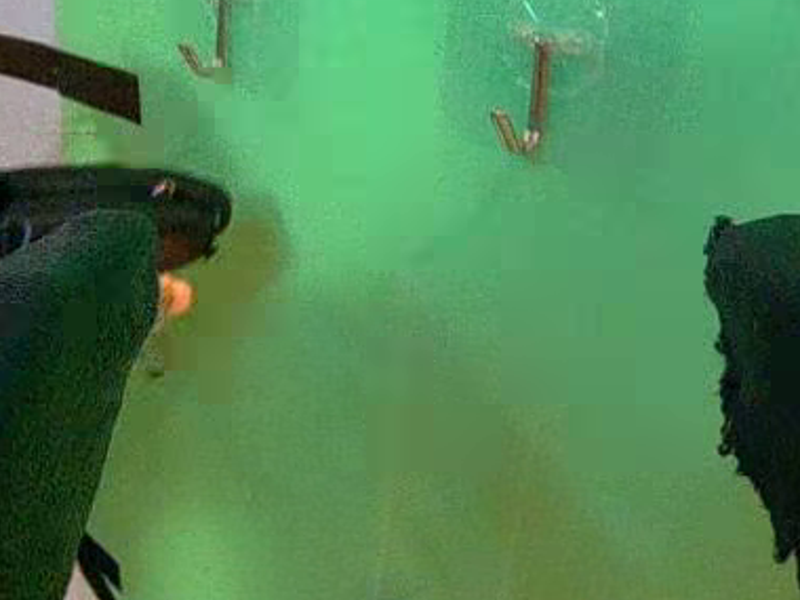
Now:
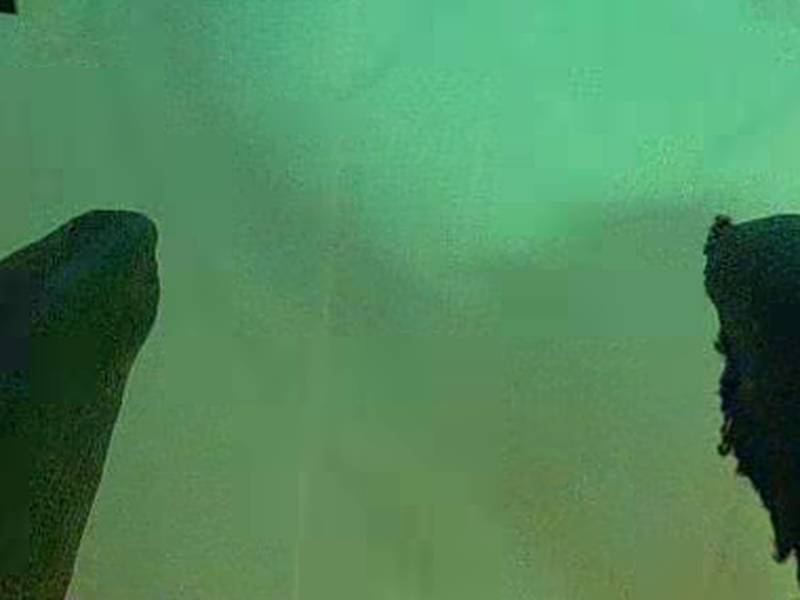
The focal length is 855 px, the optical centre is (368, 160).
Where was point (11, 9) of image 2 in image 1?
[137, 119]
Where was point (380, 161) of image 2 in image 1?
[449, 336]
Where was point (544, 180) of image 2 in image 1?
[618, 398]
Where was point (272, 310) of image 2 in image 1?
[343, 460]
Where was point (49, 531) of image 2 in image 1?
on the gripper
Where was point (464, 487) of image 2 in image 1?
out of view
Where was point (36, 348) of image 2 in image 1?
on the gripper
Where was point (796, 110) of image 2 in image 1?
out of view
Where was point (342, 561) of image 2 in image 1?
out of view
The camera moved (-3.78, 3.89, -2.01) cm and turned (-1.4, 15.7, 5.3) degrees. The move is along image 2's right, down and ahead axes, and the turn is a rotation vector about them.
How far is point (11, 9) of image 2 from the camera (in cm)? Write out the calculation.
In image 1: (137, 119)
Lens distortion: small
Corrected for the turn = (137, 119) rotated by (1.4, -15.7, -5.3) degrees = (-147, 128)
Shift in x = -147 - 11 = -158 px
Pixels from centre = -147 - 368 = -515 px
Depth = (focal length * move right - pixels from centre * move ahead) / shift = (855 * (-3.78) - (-515) * (-2.01)) / (-158) = (-3231.9 - 1035.15) / (-158) = -4267.05 / (-158) = 27.0 cm
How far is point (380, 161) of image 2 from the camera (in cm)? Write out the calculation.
In image 1: (449, 336)
Lens distortion: small
Corrected for the turn = (449, 336) rotated by (1.4, -15.7, -5.3) degrees = (229, 318)
Shift in y = 318 - 161 = 157 px
Pixels from centre = 318 - 160 = 158 px
Depth = (focal length * move down - pixels from centre * move ahead) / shift = (855 * 3.89 - 158 * (-2.01)) / 157 = (3325.95 - (-317.58)) / 157 = 3643.53 / 157 = 23.2 cm
